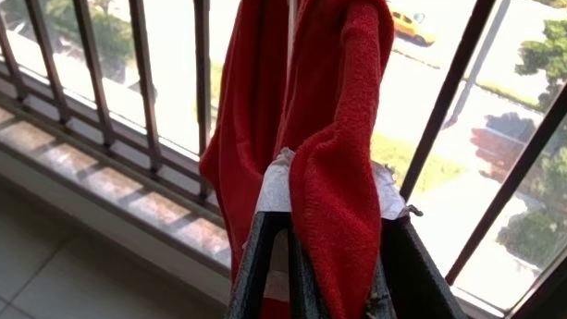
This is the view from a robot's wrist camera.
What is the depth value of pixel (149, 241)?
around 4.3 feet
Estimate the camera's range to pixel (104, 85).
around 4.1 feet
Along the viewing direction, how far away is pixel (24, 89)?
around 4.5 feet
Less than 1.4 feet from the camera: is that where pixel (443, 92) is? (Y/N)
N
